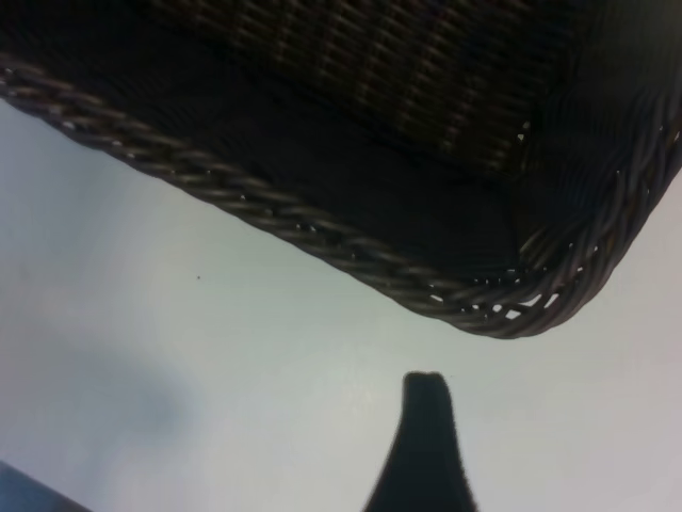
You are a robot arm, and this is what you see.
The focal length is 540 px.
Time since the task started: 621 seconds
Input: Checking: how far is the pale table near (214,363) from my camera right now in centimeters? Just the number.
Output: 32.4
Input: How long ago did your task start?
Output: 621 seconds ago.
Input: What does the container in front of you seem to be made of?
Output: Woven wicker or rattan-like strands.
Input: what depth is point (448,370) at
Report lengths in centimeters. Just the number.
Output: 30.0
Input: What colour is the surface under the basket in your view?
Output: Pale, whitish grey.
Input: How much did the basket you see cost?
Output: I can't tell from the photo.
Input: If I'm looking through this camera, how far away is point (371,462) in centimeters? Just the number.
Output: 30.8
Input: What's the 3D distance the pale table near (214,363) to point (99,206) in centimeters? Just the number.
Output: 11.8
